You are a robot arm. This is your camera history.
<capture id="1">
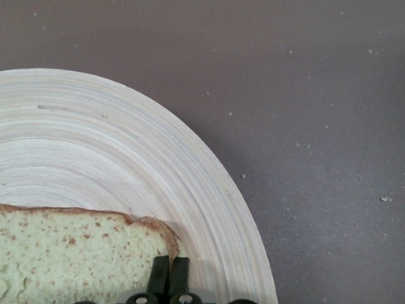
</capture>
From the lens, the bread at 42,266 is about 157 mm away.
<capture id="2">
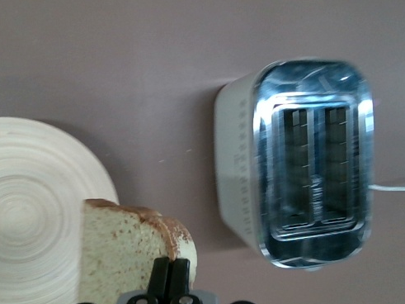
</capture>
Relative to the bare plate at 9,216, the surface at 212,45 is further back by 69 mm.
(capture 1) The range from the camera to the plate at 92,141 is 194 mm.
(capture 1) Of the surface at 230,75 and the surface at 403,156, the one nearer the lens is the surface at 403,156.
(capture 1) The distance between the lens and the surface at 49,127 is 200 mm.
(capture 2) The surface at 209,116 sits 530 mm from the camera.
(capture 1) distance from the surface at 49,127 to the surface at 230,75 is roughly 128 mm
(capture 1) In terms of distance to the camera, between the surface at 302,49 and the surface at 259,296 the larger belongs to the surface at 302,49.
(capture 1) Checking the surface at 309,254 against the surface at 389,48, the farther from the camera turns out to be the surface at 389,48.
